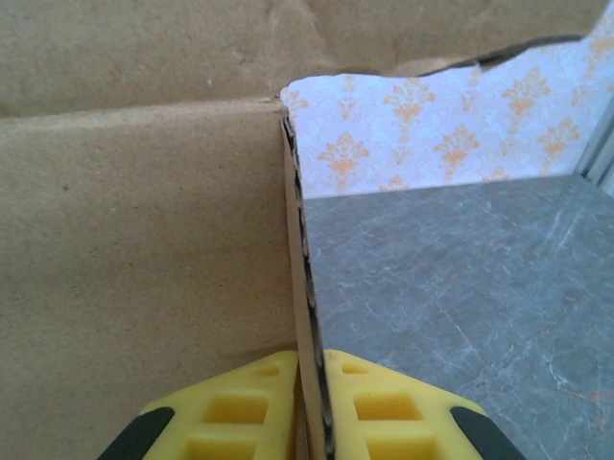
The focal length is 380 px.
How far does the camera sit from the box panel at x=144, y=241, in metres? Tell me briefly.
Looking through the camera, the box panel at x=144, y=241 is about 0.083 m away.
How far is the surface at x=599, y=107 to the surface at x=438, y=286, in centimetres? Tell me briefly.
The 3D distance between the surface at x=599, y=107 and the surface at x=438, y=286 comes to 34.3 cm.
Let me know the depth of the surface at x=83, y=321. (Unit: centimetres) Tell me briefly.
From the lens, the surface at x=83, y=321 is about 8.9 cm away.
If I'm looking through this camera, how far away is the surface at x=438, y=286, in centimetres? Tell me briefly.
Relative to the camera, the surface at x=438, y=286 sits at a depth of 32.5 cm.
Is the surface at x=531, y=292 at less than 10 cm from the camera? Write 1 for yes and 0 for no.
0
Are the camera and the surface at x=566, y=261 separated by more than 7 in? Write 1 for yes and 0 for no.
1
